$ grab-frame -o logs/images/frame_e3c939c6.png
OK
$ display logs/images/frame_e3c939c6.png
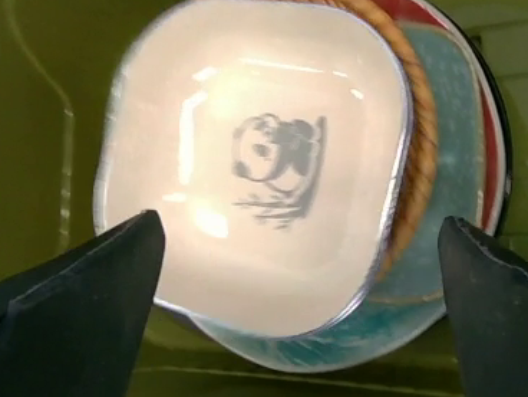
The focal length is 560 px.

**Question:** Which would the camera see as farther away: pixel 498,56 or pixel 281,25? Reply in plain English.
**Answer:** Ranking pixel 498,56 and pixel 281,25 by depth, the farther comes out as pixel 498,56.

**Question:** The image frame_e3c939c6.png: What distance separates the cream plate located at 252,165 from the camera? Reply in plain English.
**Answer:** The camera is separated from the cream plate located at 252,165 by 257 millimetres.

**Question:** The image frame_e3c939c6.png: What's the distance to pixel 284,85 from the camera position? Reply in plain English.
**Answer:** Looking through the camera, pixel 284,85 is about 250 millimetres away.

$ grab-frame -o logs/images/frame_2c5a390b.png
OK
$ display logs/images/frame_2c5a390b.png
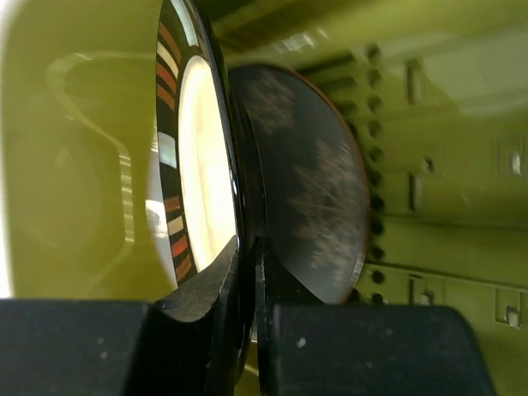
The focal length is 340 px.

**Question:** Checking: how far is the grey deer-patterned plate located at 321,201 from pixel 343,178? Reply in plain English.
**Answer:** The distance from the grey deer-patterned plate located at 321,201 to pixel 343,178 is 21 millimetres.

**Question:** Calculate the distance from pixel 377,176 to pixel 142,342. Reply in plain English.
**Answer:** The straight-line distance between pixel 377,176 and pixel 142,342 is 198 millimetres.

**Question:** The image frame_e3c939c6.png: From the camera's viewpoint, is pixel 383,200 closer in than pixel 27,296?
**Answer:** No

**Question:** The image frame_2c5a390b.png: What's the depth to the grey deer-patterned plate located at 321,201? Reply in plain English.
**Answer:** Relative to the camera, the grey deer-patterned plate located at 321,201 sits at a depth of 219 millimetres.

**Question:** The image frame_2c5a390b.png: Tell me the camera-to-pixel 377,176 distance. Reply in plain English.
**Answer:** Along the camera's viewing axis, pixel 377,176 is 210 millimetres out.

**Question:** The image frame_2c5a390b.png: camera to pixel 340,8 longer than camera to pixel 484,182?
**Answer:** Yes

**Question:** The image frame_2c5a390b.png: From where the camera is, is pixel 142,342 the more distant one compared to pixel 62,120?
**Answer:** No

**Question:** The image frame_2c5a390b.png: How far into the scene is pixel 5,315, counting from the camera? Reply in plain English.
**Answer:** The z-distance from the camera to pixel 5,315 is 33 millimetres.

